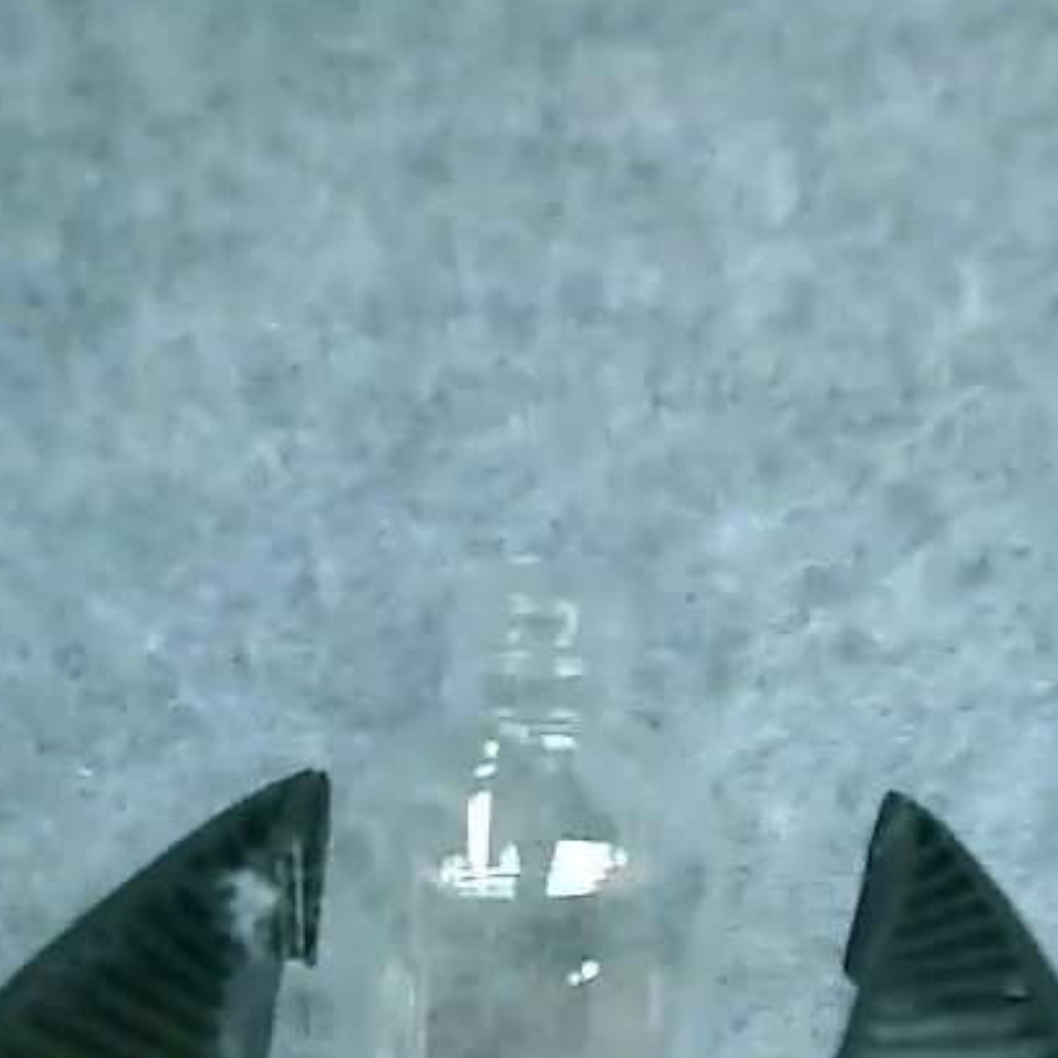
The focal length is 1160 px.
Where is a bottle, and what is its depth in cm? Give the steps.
Pixel: (505, 1043)
Opposite edges: (373, 877), (701, 921)
Size in pixels = sqrt((701 - 373)^2 + (921 - 877)^2) = 331 px
Physical size ≈ 4.3 cm
Depth = focal length * physical size / size in pixels = 1160 * 4.3 / 331 = 15.1 cm
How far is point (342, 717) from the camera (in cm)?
14.2
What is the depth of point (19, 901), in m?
0.148
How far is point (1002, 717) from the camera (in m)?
0.143
